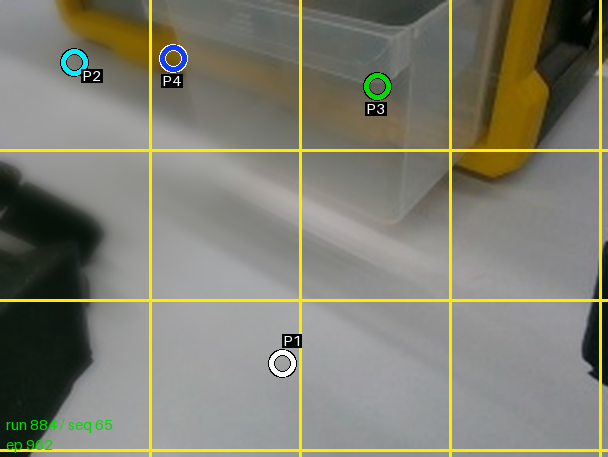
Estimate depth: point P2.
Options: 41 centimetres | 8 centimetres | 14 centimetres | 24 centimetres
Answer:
41 centimetres
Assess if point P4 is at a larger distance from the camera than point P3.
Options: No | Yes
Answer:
Yes
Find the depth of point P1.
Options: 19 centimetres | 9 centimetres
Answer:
19 centimetres
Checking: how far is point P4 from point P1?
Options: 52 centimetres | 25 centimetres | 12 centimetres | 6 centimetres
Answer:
25 centimetres
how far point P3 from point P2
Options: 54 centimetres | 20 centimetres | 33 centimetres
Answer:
33 centimetres
